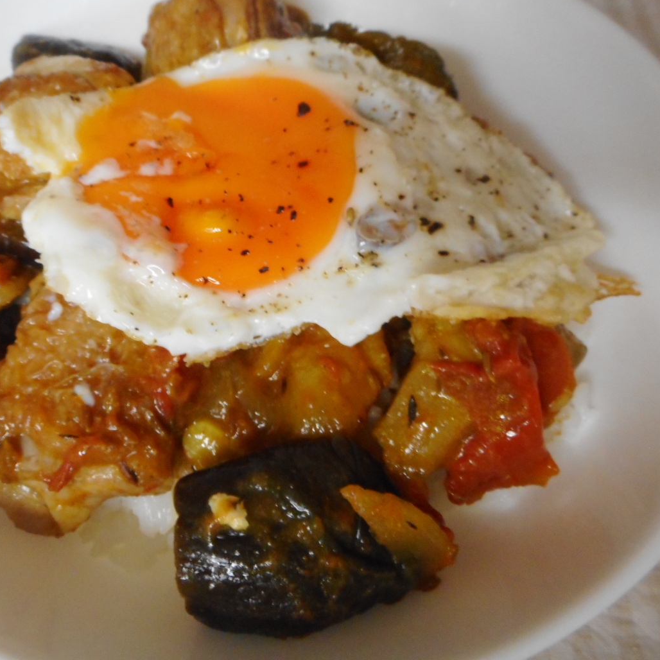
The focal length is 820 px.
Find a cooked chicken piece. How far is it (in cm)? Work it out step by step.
Location: (73, 420)
Opposite edges: (3, 506), (135, 341)
Apparent span = sqrt((135 - 3)^2 + (506 - 341)^2) = 211 px
Real span ≈ 3.8 cm
Depth = focal length * real span / apparent span = 820 * 3.8 / 211 = 14.8 cm
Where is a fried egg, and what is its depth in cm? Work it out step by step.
Location: (291, 203)
Opposite edges: (3, 146), (599, 232)
Apparent span = sqrt((599 - 3)^2 + (232 - 146)^2) = 602 px
Real span ≈ 10.8 cm
Depth = focal length * real span / apparent span = 820 * 10.8 / 602 = 14.7 cm
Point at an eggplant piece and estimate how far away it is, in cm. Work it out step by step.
Location: (287, 541)
Opposite edges: (176, 541), (451, 551)
Apparent span = sqrt((451 - 176)^2 + (551 - 541)^2) = 275 px
Real span ≈ 4.3 cm
Depth = focal length * real span / apparent span = 820 * 4.3 / 275 = 12.8 cm
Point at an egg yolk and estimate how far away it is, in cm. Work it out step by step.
Location: (224, 173)
Opposite edges: (82, 151), (349, 192)
Apparent span = sqrt((349 - 82)^2 + (192 - 151)^2) = 270 px
Real span ≈ 4.9 cm
Depth = focal length * real span / apparent span = 820 * 4.9 / 270 = 14.9 cm
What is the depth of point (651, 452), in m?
0.136
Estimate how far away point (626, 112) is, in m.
0.165
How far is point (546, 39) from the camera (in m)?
0.181
